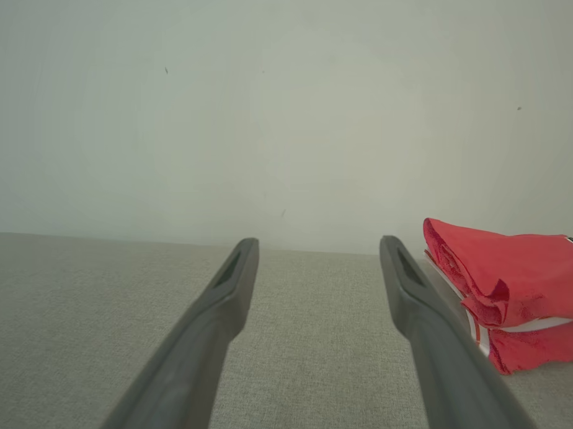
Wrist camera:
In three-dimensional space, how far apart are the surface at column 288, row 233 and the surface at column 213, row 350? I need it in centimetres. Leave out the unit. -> 52.9
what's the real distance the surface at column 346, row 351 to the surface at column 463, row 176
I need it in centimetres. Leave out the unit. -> 40.2
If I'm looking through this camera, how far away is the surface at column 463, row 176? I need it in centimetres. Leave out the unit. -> 49.6
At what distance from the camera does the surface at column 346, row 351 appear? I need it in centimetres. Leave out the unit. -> 24.5
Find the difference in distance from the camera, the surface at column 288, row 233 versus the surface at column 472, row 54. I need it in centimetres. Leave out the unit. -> 15.9
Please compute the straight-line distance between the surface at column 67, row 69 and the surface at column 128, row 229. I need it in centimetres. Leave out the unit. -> 30.0
